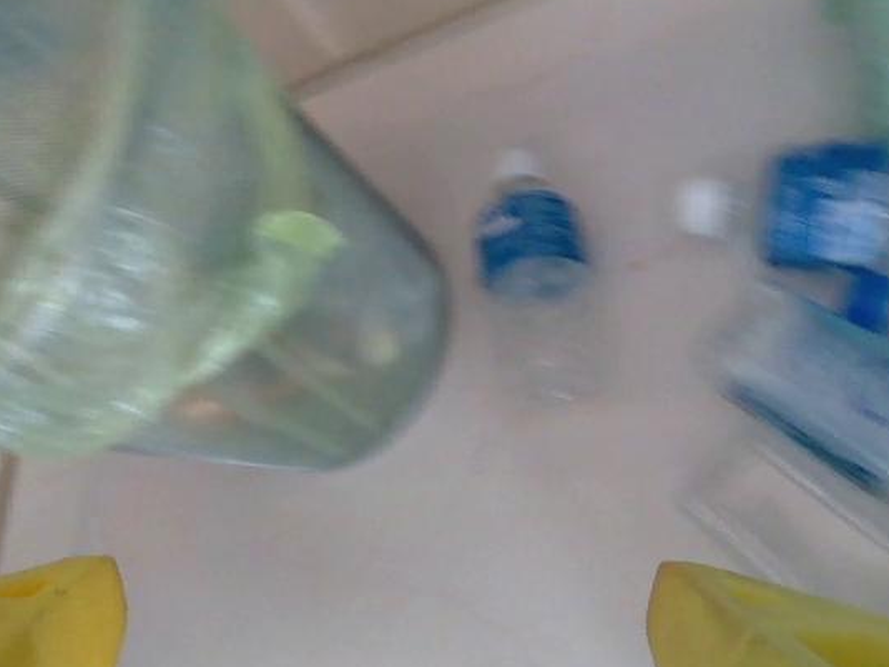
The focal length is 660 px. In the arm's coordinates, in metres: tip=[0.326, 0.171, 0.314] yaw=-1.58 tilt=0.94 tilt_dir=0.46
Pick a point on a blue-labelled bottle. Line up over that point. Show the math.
Blue-labelled bottle: at (532, 242)
Where the gripper would land: (691, 587)
Gap right in the picture ≈ -0.052 m
Gap up in the picture ≈ 0.187 m
Picture right, in the arm's axes = (cos(yaw), sin(yaw)) = (cos(-1.58), sin(-1.58)) = (-0.009, -1.000)
Picture up, in the arm's axes = (-sin(yaw), cos(yaw)) = (1.000, -0.009)
Move = gap right × picture right + gap up × picture up = -0.052 × (-0.009, -1.000) + 0.187 × (1.000, -0.009) = (0.187, 0.050) m
Goal = tip + move = (0.326, 0.171) + (0.187, 0.050) = (0.513, 0.221) m
Distance to move = √(0.187² + 0.050²) = 0.194 m
Already lined up (within 0.02 m)? 0.194 ≥ 0.02, so no
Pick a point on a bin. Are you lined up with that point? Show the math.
Bin: at (102, 258)
Where the gripper would land: (691, 587)
Gap right in the picture ≈ -0.119 m
Gap up in the picture ≈ 0.095 m
Picture right, in the arm's axes = (cos(yaw), sin(yaw)) = (cos(-1.58), sin(-1.58)) = (-0.009, -1.000)
Picture up, in the arm's axes = (-sin(yaw), cos(yaw)) = (1.000, -0.009)
Move = gap right × picture right + gap up × picture up = -0.119 × (-0.009, -1.000) + 0.095 × (1.000, -0.009) = (0.096, 0.118) m
Goal = tip + move = (0.326, 0.171) + (0.096, 0.118) = (0.422, 0.289) m
Distance to move = √(0.096² + 0.118²) = 0.152 m
Lined up (within 0.02 m)? 0.152 ≥ 0.02, so no
